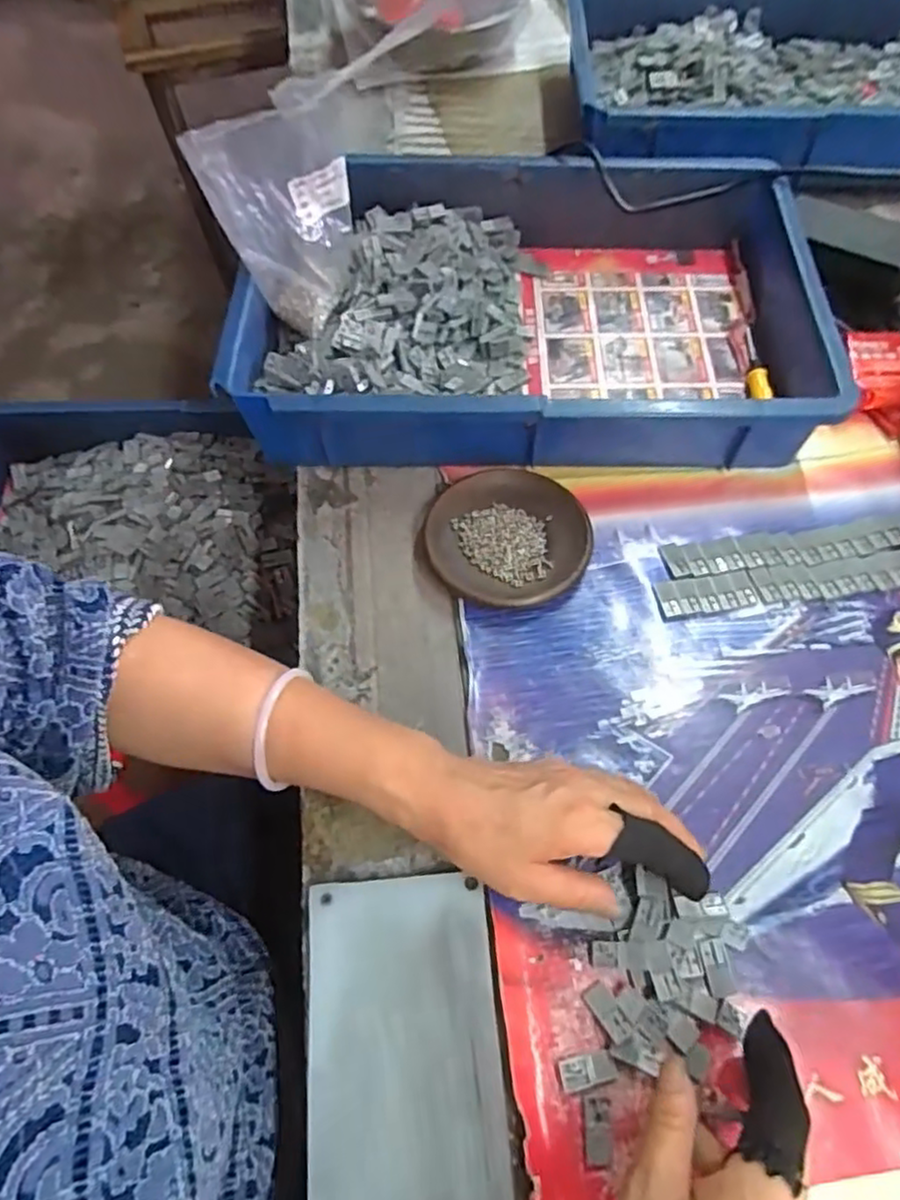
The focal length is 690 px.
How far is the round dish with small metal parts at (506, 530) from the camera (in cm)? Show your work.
Edge pixels: (420, 538), (593, 538)
Physical size ~ 12.1 cm
Size in the image = 593 - 420 = 173 px
Depth = focal length * physical size / size in the image = 690 * 12.1 / 173 = 48.3 cm
